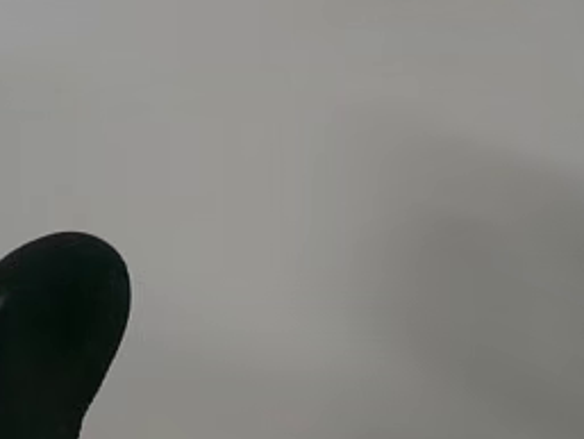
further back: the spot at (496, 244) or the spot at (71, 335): the spot at (496, 244)
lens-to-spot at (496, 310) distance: 150 mm
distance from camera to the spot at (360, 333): 155 mm
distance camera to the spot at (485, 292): 154 mm
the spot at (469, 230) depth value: 165 mm
